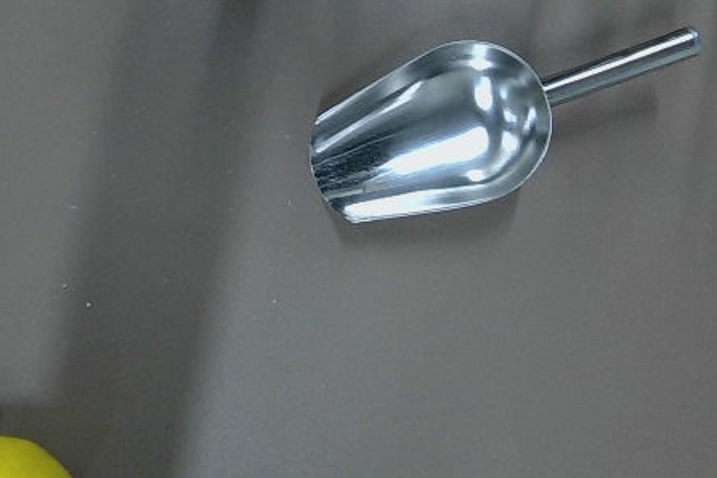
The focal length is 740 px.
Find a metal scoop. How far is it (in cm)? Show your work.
Location: (445, 133)
Edge pixels: (473, 42), (536, 167)
Size in pixels = √((536 − 473)² + (167 − 42)²) = 140 px
Actual size ≈ 8.4 cm
Distance from the camera = focal length × actual size / size in pixels = 740 × 8.4 / 140 = 44.4 cm
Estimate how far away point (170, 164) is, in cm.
47.8
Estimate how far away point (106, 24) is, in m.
0.48
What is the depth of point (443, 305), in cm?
47.2
